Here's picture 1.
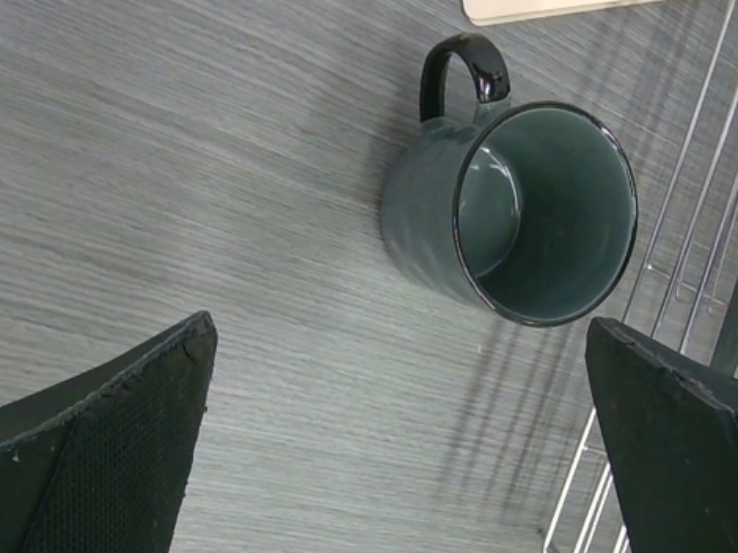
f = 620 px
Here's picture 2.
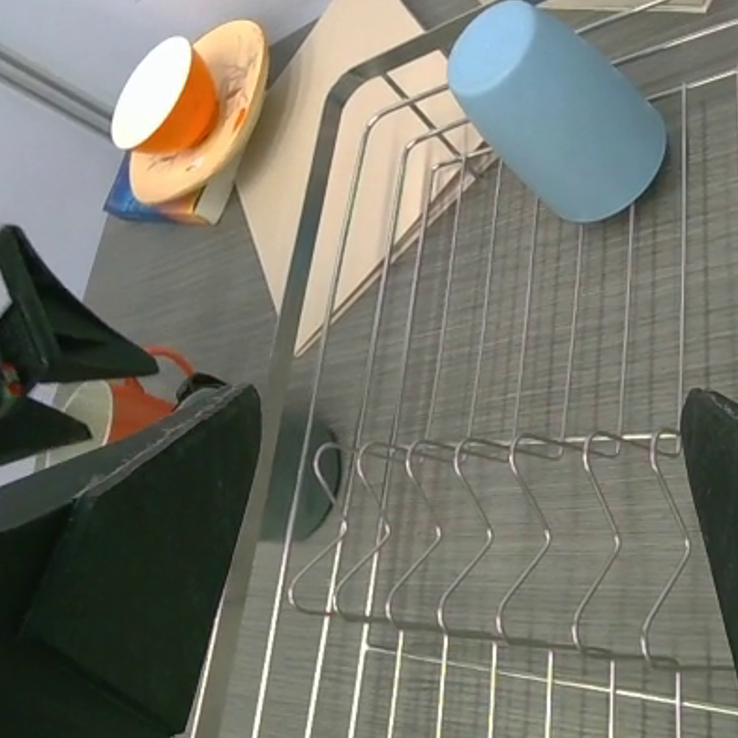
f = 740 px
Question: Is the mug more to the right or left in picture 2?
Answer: left

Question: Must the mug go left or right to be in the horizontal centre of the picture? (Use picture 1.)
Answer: left

